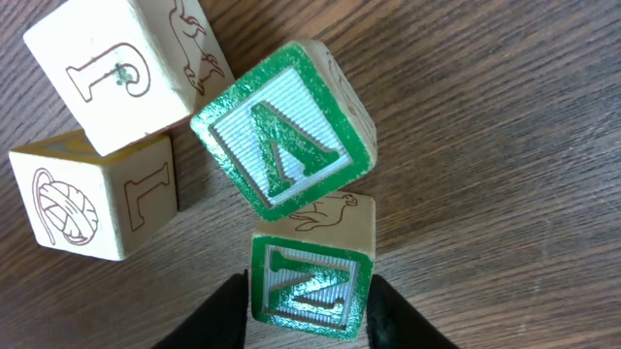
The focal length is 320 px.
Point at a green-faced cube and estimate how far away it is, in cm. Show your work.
Location: (313, 248)
Endpoints: (253, 247), (372, 271)
Apparent size = √((372 - 253)² + (271 - 247)²) = 121 px
Actual size ≈ 2.9 cm
Distance from the camera = focal length × actual size / apparent size = 320 × 2.9 / 121 = 7.7 cm
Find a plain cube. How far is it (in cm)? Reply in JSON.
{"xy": [100, 199], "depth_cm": 8.0}
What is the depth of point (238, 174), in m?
0.07
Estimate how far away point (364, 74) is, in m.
0.09
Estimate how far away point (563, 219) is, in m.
0.09
